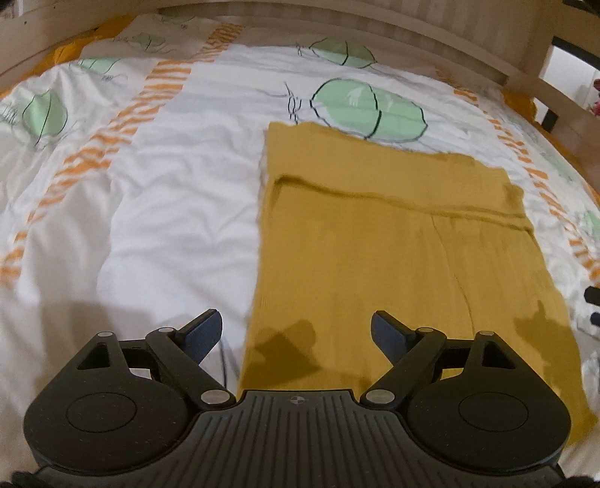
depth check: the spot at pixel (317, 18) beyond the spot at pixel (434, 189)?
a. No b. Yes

b

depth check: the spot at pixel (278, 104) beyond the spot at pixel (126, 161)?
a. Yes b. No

a

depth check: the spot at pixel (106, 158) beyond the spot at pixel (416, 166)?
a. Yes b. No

b

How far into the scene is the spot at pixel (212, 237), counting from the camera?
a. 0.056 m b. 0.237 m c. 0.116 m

b

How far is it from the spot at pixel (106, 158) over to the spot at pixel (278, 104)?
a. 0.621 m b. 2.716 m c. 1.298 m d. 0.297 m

d

